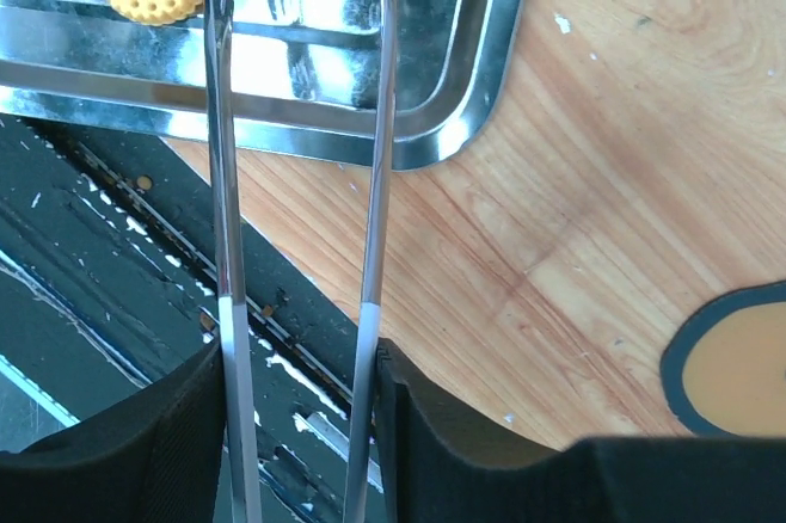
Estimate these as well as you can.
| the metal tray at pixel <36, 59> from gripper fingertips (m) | 0.176 |
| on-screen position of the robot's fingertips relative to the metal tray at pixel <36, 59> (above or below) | below |
